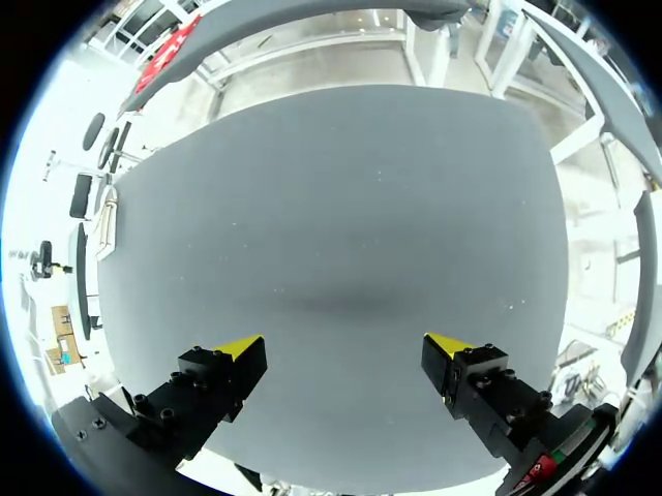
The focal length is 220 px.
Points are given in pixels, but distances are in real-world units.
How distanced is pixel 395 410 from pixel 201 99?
7.433ft

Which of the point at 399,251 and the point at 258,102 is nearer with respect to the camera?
the point at 399,251

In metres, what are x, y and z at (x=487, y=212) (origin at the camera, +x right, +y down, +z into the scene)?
(0.169, -0.051, 0.211)

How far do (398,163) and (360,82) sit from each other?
123.6cm

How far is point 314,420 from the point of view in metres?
0.235

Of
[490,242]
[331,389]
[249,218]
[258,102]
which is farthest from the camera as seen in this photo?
[258,102]

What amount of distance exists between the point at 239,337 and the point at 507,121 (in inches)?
19.36

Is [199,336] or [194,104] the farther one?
[194,104]

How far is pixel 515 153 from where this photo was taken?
20.4cm

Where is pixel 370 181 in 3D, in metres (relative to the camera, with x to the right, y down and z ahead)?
(0.032, -0.085, 0.236)

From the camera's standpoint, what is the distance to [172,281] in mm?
285

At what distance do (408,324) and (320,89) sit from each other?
341 millimetres

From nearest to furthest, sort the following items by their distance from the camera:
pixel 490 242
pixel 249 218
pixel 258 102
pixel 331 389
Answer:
pixel 490 242 → pixel 331 389 → pixel 249 218 → pixel 258 102

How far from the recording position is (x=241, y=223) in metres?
0.262

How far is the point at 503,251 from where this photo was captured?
0.676ft

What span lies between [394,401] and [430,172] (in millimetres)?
277

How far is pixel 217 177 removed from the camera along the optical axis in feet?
0.902

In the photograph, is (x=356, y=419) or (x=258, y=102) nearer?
(x=356, y=419)

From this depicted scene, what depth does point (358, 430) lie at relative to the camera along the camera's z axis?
22.4cm

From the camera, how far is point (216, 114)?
1199 mm

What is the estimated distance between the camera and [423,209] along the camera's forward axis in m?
0.225

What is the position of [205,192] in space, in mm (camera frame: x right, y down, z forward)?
(-211, -98, 278)
